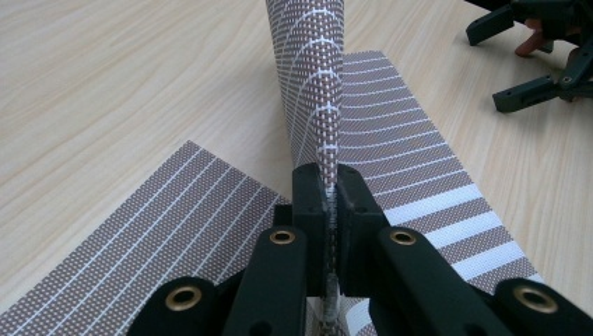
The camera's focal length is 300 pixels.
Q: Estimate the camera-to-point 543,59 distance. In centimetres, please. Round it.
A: 32 centimetres.
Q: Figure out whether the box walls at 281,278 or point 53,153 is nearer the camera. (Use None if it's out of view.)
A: None
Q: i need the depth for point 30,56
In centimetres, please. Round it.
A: 25 centimetres.
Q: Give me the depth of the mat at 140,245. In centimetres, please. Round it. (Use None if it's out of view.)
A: 17 centimetres.
